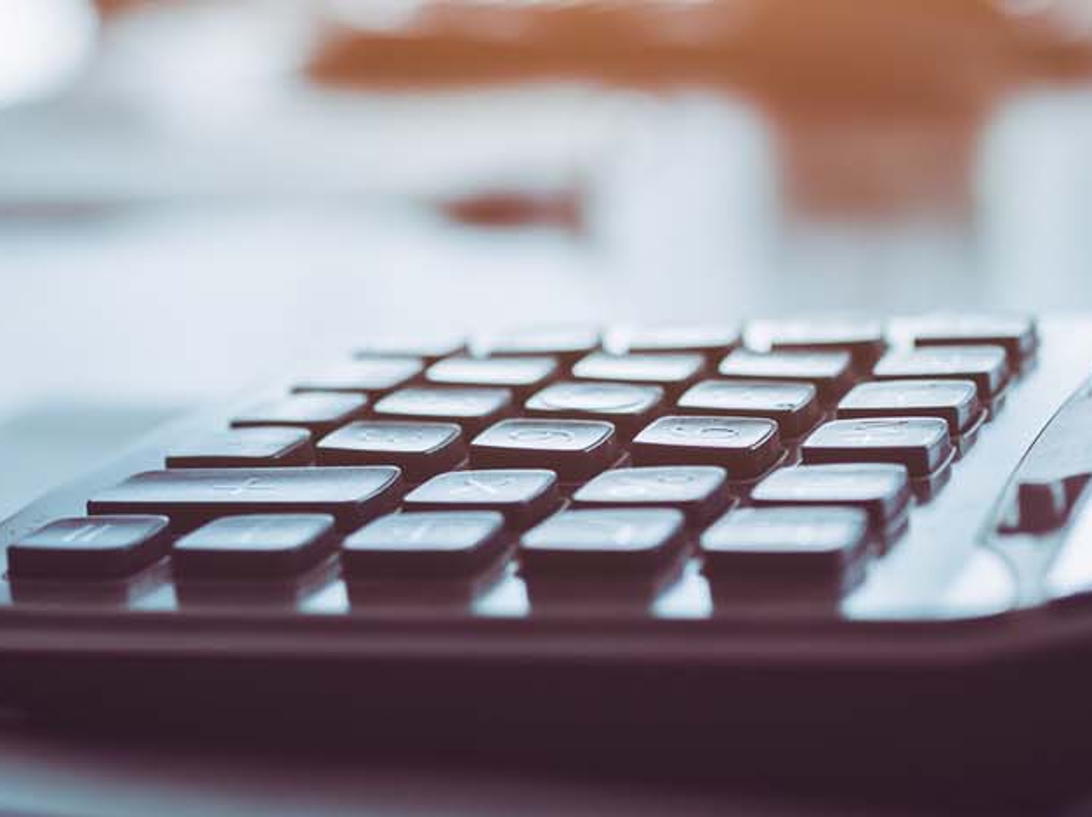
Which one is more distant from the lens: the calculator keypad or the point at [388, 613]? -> the calculator keypad
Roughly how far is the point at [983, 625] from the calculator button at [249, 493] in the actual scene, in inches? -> 2.7 inches
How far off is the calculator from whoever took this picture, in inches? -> 9.0 inches
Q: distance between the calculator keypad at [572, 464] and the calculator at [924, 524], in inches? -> 1.4 inches
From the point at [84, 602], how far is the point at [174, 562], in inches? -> 0.3 inches
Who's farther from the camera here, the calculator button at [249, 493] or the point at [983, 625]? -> the calculator button at [249, 493]
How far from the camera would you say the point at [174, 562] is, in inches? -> 9.0 inches
